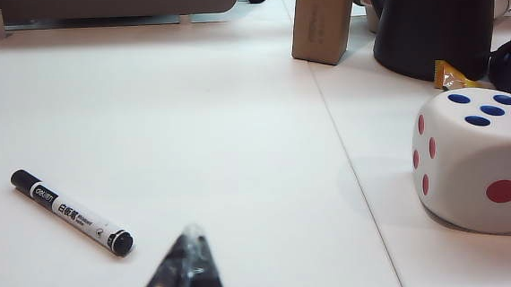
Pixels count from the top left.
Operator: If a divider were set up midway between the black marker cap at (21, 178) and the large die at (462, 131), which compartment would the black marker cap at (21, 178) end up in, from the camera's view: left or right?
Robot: left
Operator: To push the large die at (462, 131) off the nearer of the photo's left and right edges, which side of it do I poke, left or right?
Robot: left
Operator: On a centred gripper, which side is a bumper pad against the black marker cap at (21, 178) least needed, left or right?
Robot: right
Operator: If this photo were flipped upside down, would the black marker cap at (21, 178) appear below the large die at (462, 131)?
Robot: no
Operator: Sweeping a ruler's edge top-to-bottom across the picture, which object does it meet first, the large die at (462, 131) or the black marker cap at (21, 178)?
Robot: the large die
